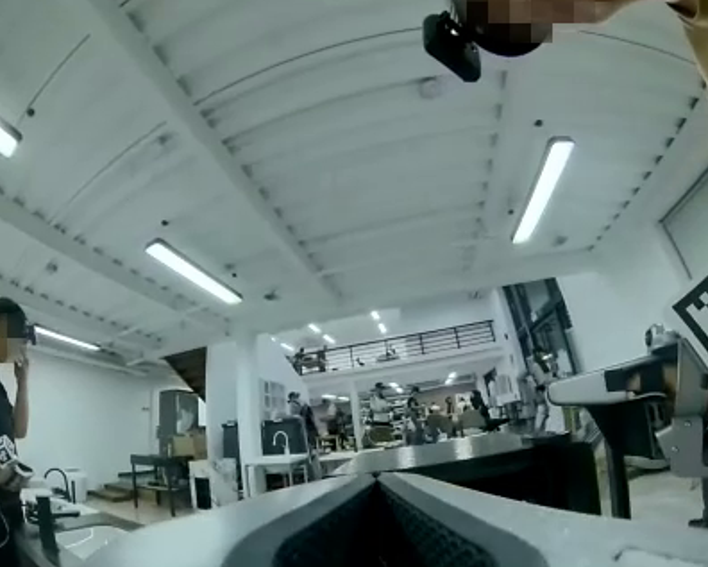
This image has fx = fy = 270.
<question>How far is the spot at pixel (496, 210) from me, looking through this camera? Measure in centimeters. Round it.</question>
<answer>256 centimeters.</answer>
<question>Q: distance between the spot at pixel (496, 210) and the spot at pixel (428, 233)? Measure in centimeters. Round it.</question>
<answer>It's about 76 centimeters.</answer>
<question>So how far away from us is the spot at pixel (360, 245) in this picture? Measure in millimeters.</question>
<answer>Looks like 3029 millimeters.</answer>
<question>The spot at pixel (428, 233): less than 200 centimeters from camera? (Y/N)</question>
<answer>N</answer>
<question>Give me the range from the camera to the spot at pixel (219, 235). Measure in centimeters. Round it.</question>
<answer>Somewhere near 258 centimeters.</answer>
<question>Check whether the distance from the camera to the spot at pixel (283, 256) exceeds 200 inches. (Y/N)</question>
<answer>N</answer>
